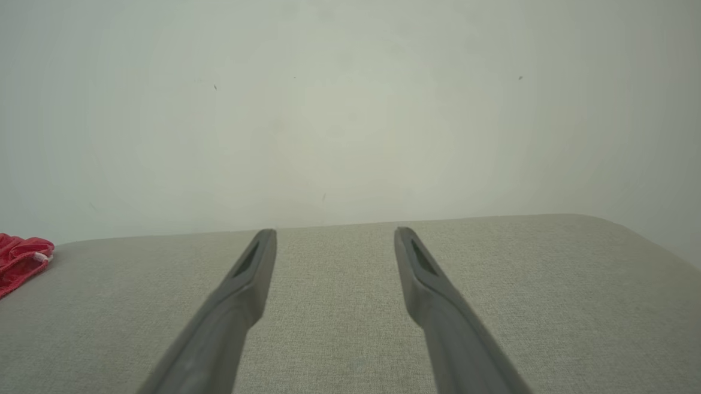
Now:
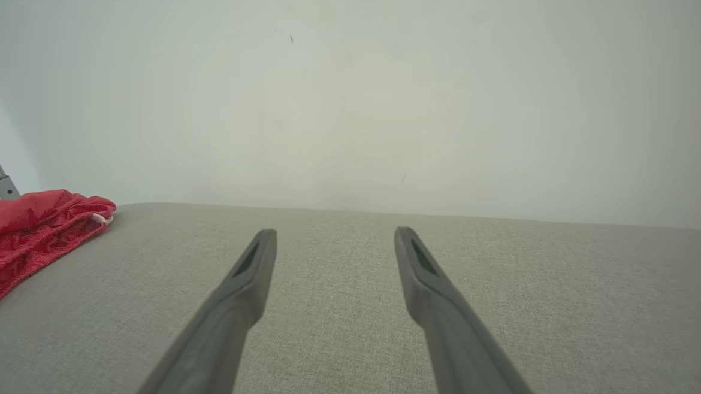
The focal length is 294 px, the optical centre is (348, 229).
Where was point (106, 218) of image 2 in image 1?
[48, 256]
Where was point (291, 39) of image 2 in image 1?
[213, 87]
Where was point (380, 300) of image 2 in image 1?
[292, 286]
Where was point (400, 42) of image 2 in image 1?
[304, 90]
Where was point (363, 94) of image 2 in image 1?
[280, 130]
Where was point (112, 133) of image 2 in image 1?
[39, 177]
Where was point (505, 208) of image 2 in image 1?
[405, 213]
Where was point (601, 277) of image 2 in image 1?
[445, 251]
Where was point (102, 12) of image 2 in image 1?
[28, 65]
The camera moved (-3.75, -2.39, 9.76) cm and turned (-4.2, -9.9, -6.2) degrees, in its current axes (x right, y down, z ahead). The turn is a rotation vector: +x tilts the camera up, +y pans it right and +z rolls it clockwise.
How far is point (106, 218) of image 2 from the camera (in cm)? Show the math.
Match in image 1: (48, 256)
Lens distortion: too large to triangulate
Depth ≈ 44.2 cm
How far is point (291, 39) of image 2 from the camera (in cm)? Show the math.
Match in image 1: (213, 87)
Lens distortion: small
With the camera's turn undone = (213, 87) rotated by (4.2, 9.9, 6.2) degrees = (283, 58)
Disparity in y = 58 − 39 = 19 px
Pixels from centre = 58 − 229 = -171 px
Depth = (focal length × move down − pixels from centre × move ahead) ÷ disparity = (294 × (-2.39) − (-171) × 9.76) ÷ 19 = (-702.66 − (-1668.96)) ÷ 19 = 966.3 ÷ 19 = 50.9 cm
